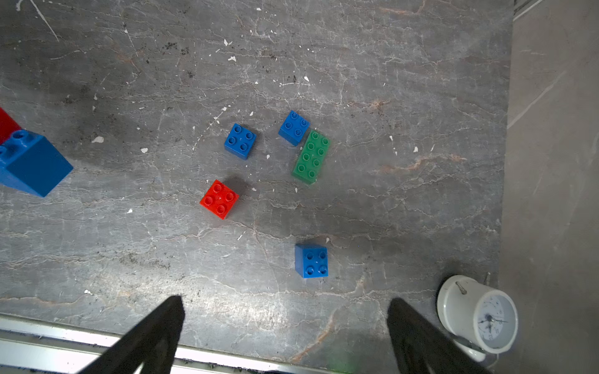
Let me know whether the surface at [81, 83] is farther from the camera than 0.1 m.
yes

Determine whether the surface at [430, 23] or the surface at [175, 157] is closer to the camera.
The surface at [175, 157] is nearer the lens.

Compare the surface at [100, 280] with the surface at [358, 356]: which one is closer to the camera?
the surface at [100, 280]

Now find how far the surface at [57, 267] is from the surface at [175, 157].
About 0.167 m, straight-line.

Judging from the image, how far is the surface at [100, 280] from the surface at [358, 356]?
0.333 m

Is the gap between the camera and the surface at [57, 267] smaller than 0.12 m?
no

